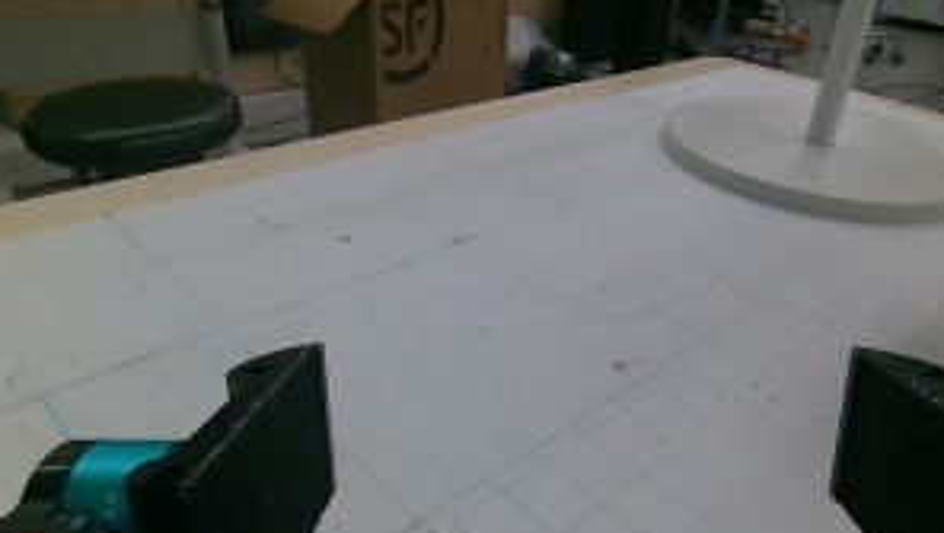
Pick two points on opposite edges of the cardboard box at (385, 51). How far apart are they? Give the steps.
True size: about 55.2 cm
Edges: (304, 51), (505, 51)
Size in pixels = 505 - 304 = 201 px
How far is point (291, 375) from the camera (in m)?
0.09
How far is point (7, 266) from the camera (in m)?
0.30
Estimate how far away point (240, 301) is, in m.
0.29
